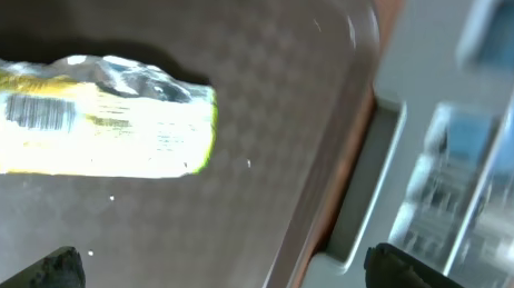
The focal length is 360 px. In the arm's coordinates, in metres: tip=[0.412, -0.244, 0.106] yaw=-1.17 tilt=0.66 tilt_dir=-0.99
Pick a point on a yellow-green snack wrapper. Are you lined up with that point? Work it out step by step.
Yellow-green snack wrapper: pixel (87, 115)
Where the gripper would land if lowered vertically: (98, 156)
Offset right in the picture ≈ -0.003 m
Offset up in the picture ≈ 0.020 m
Picture right, in the arm's axes = (cos(yaw), sin(yaw)) = (cos(-1.17), sin(-1.17)) = (0.390, -0.921)
Picture up, in the arm's axes = (-sin(yaw), cos(yaw)) = (0.921, 0.390)
Move = offset right * picture right + offset up * picture up = -0.003 * (0.390, -0.921) + 0.020 * (0.921, 0.390) = (0.017, 0.011) m
Goal = tip + move = (0.412, -0.244) + (0.017, 0.011) = (0.429, -0.233) m
Length of the move = sqrt(0.017^2 + 0.011^2) = 0.02025 m
Lined up (within 0.02 m)? 0.02025 >= 0.02, so no
